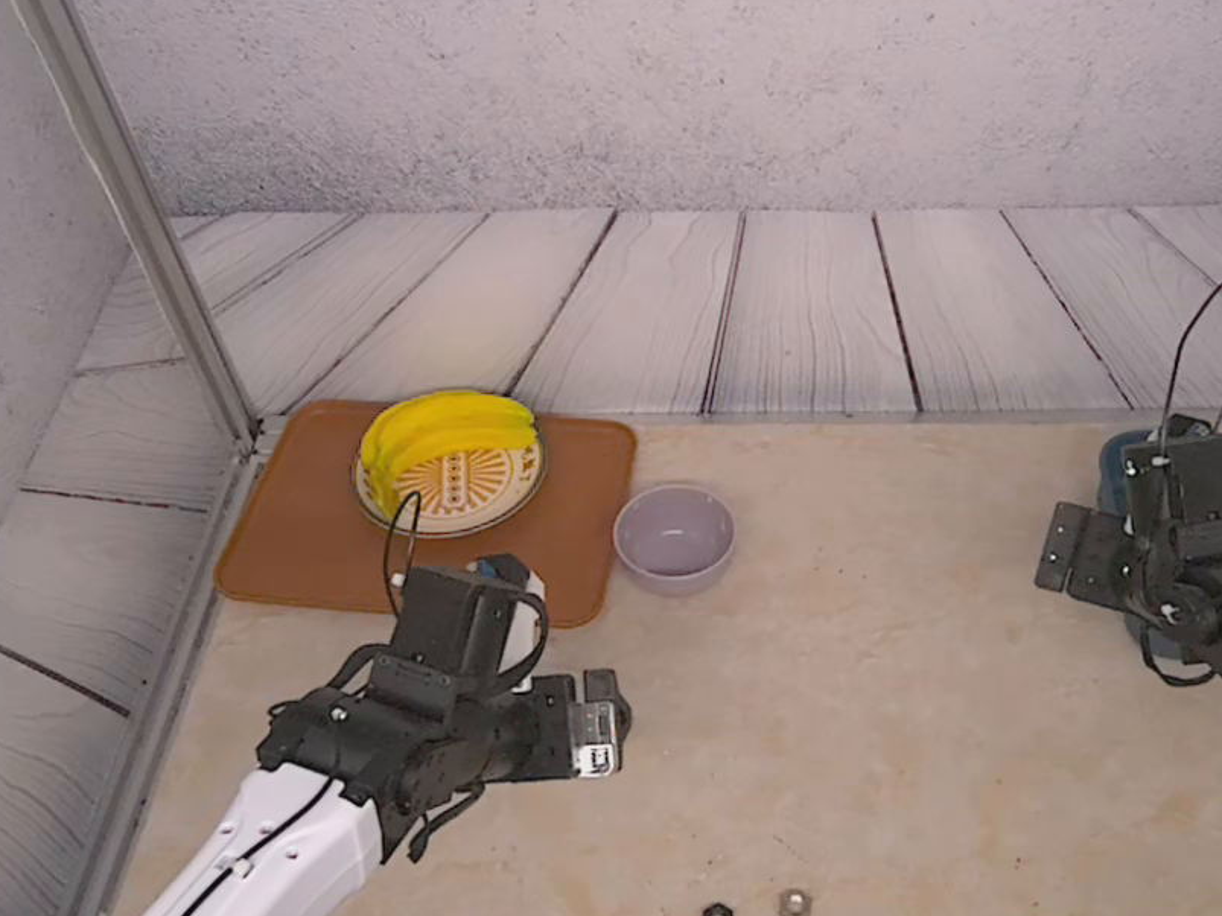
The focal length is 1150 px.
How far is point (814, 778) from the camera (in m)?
0.974
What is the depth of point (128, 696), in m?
1.055
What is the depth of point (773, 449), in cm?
121.6
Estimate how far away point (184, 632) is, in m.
1.114
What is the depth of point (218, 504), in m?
1.225
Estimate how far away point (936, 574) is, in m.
1.112
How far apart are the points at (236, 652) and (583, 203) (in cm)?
52.5
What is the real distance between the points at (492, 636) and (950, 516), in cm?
61.2
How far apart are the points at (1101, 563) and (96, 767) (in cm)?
85.3
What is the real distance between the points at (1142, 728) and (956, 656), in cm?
16.8
